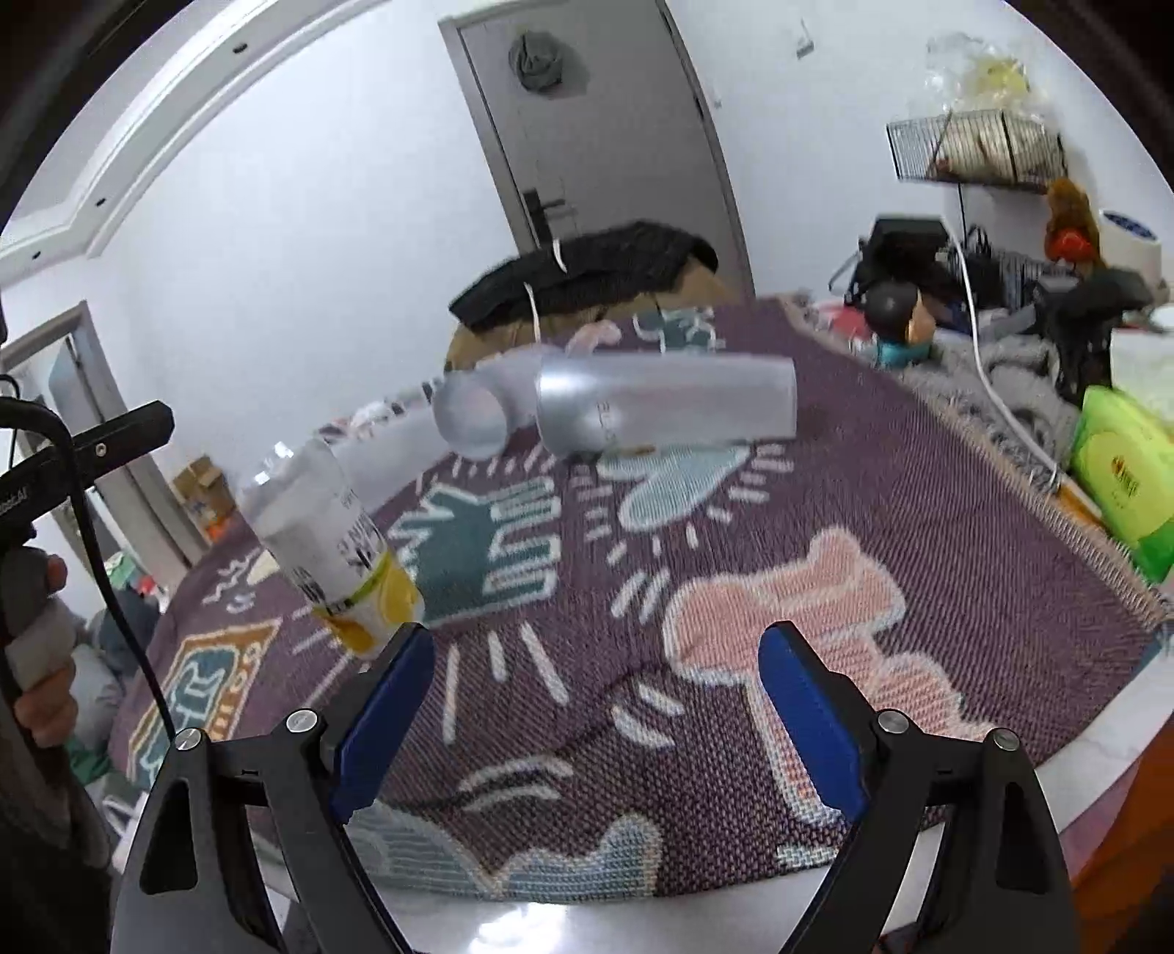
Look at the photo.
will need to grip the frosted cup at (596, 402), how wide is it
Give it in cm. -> Close to 6.8 centimeters.
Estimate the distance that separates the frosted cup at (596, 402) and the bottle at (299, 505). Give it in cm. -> Estimated: 20.8 centimeters.
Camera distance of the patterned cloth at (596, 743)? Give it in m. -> 0.169 meters or so.
